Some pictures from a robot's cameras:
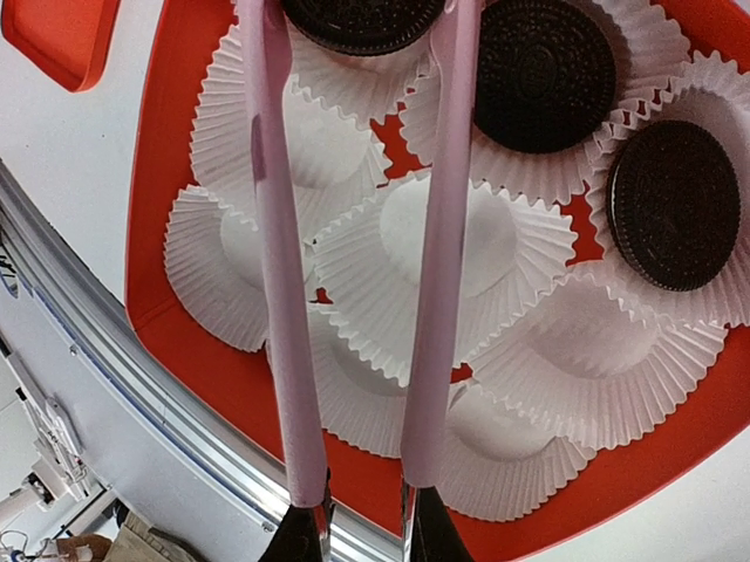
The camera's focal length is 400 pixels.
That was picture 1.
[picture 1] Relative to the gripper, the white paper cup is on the right.
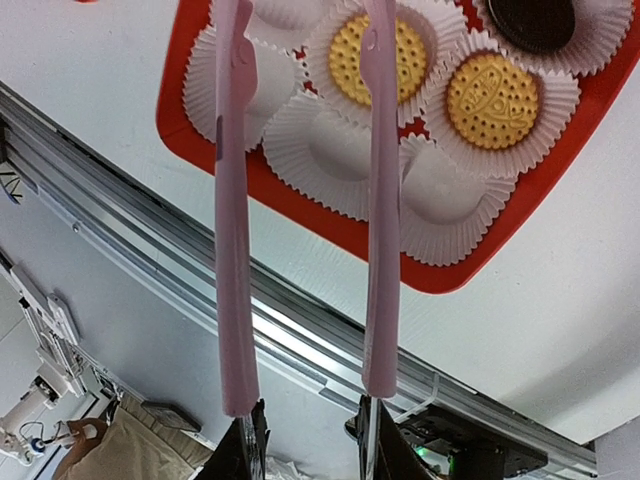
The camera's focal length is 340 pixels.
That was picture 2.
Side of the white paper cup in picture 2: right.
